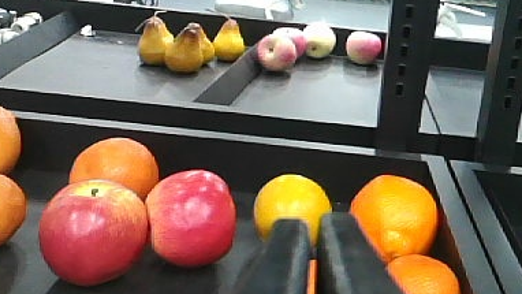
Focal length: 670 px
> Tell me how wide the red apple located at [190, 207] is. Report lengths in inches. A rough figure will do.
Approx. 3 inches.
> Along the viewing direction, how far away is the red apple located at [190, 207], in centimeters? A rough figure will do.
Approx. 63 centimeters.
